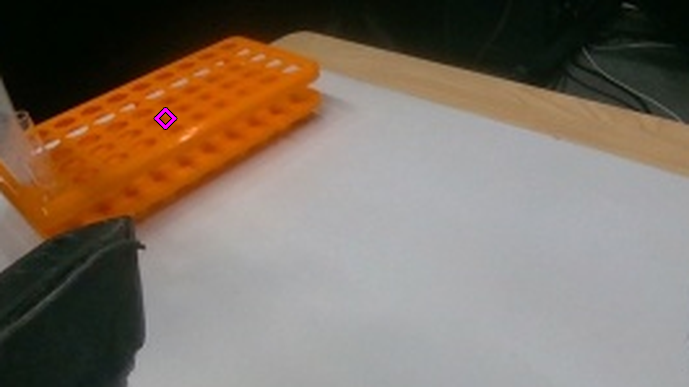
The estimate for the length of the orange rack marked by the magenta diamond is 24.0 cm.
